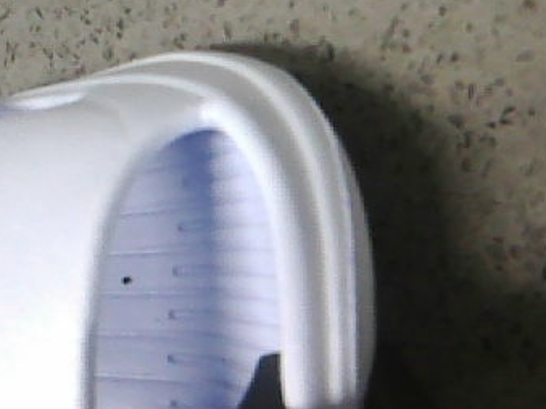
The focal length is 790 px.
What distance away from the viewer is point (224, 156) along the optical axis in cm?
14.7

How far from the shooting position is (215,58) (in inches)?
5.92

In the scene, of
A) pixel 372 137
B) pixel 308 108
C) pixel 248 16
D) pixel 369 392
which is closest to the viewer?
pixel 369 392

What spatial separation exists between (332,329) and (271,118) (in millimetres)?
35

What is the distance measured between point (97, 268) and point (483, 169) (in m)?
0.064

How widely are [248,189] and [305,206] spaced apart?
42 millimetres

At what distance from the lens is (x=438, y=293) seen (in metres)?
0.131

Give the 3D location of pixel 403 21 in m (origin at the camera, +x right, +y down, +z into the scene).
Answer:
(0.023, -0.032, 0.138)

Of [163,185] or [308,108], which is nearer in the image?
[308,108]

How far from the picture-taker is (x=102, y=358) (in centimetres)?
16.4

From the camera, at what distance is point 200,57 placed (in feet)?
0.510

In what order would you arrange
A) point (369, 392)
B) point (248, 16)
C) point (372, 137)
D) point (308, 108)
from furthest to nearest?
point (248, 16)
point (372, 137)
point (308, 108)
point (369, 392)

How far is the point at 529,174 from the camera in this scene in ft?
0.397

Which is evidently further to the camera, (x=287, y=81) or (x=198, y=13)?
(x=198, y=13)

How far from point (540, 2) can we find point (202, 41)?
0.077 meters

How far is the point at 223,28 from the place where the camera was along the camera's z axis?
0.552ft

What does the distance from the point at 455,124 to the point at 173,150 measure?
5.3 centimetres

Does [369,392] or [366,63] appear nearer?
[369,392]

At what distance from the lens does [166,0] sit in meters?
0.181

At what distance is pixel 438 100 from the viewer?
0.132 meters

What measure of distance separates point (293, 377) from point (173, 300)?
0.202ft

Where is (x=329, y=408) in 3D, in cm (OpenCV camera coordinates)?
(0.7, 2.5, 9.5)

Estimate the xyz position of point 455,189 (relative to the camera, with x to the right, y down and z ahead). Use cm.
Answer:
(3.0, -0.3, 13.0)
